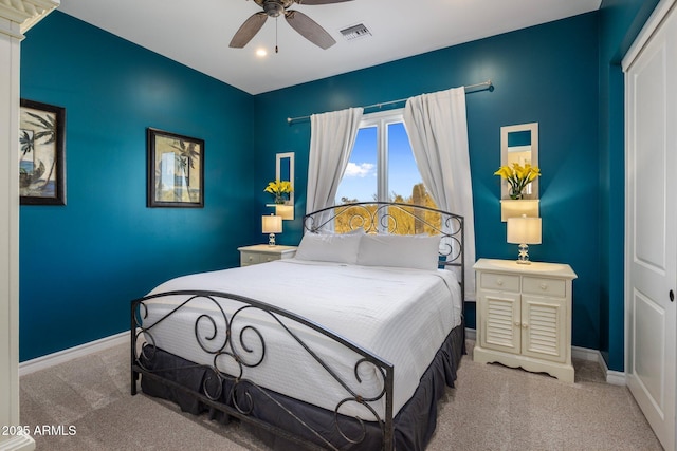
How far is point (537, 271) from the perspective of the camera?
2.69m

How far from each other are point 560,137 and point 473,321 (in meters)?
1.95

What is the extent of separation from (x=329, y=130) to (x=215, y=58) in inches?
60.7

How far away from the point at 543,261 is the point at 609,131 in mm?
1233

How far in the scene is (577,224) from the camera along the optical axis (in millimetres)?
3076

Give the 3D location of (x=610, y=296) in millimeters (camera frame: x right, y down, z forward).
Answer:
(2067, 538, 2578)

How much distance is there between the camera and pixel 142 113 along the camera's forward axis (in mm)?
3691

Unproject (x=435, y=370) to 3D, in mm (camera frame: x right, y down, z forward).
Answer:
(601, 900, 2111)

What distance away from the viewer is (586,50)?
3.05m

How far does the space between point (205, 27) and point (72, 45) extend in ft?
3.91

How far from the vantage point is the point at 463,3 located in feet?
9.51

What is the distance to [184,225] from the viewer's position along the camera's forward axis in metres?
4.15

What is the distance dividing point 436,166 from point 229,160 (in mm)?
2800

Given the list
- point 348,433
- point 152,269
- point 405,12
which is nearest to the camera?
point 348,433

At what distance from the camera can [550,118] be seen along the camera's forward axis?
3188 millimetres

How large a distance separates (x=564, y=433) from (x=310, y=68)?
13.6 feet

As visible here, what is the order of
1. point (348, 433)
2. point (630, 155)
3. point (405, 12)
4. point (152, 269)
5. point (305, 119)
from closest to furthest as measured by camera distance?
point (348, 433)
point (630, 155)
point (405, 12)
point (152, 269)
point (305, 119)

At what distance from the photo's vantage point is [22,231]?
9.17 ft

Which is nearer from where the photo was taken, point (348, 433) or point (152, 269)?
point (348, 433)

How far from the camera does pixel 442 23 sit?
10.5 ft

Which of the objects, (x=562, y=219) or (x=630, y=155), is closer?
(x=630, y=155)

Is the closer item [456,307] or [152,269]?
[456,307]

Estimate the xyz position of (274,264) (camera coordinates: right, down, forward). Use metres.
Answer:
(-0.65, 0.39, 3.43)
